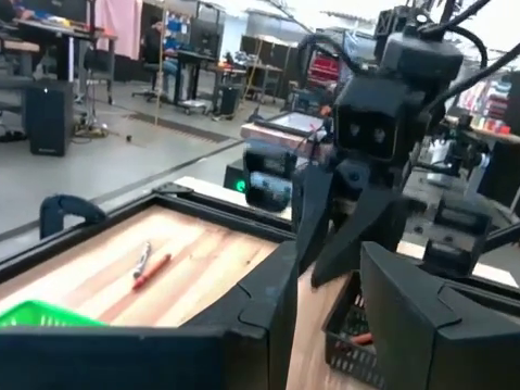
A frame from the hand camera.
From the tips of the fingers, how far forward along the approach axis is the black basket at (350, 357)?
Looks like 7.8 in.
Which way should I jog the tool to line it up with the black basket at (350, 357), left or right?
It's right for the black basket at (350, 357).
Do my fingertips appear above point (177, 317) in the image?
Yes.
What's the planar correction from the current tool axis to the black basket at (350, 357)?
The gripper should go 1.6 in right and 9.2 in down.
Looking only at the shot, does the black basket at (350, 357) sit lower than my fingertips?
Yes.
